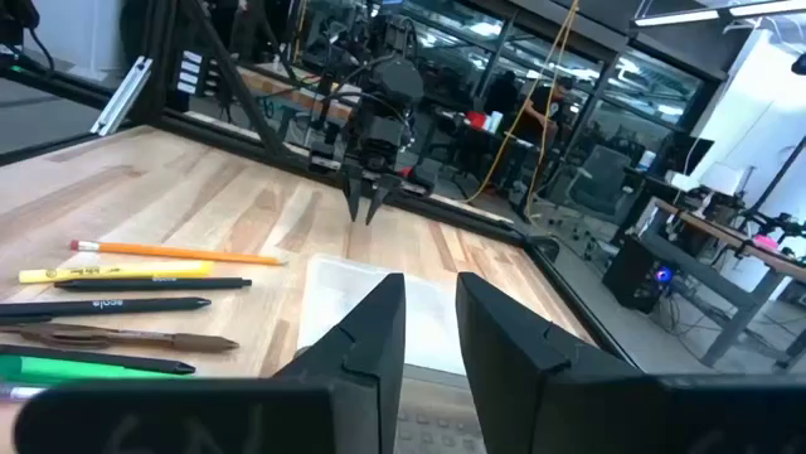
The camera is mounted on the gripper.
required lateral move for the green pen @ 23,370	left
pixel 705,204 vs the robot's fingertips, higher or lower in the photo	higher
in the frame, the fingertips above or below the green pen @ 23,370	above
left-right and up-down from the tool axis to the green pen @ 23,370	left: 22.5 cm, down: 10.3 cm
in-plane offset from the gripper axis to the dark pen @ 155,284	left: 21.3 cm, down: 10.9 cm
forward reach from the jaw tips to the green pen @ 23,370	9.3 cm
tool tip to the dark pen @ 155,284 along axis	20.4 cm
